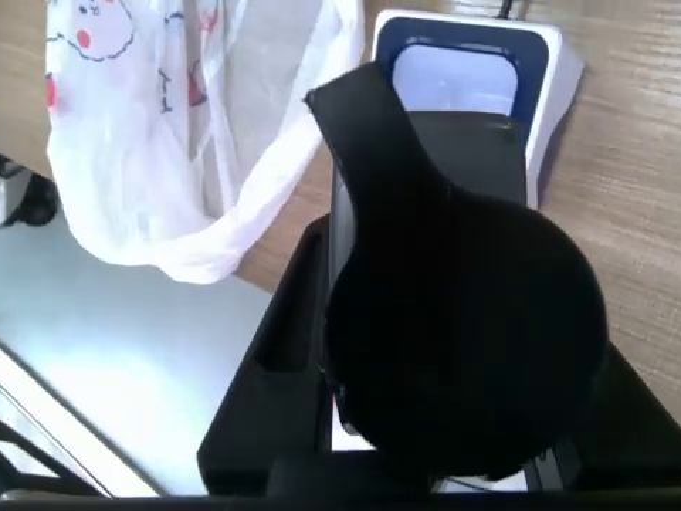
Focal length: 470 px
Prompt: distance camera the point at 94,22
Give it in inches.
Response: 13.3 inches from the camera.

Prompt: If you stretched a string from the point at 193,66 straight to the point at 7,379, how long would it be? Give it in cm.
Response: About 245.2 centimetres, straight-line.

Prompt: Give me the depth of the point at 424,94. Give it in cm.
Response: That's 21.8 centimetres.

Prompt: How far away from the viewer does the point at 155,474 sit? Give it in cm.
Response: 171.2 centimetres, roughly.

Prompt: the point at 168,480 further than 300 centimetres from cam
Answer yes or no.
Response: No.

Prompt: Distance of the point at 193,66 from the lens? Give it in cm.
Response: 37.6 centimetres from the camera.

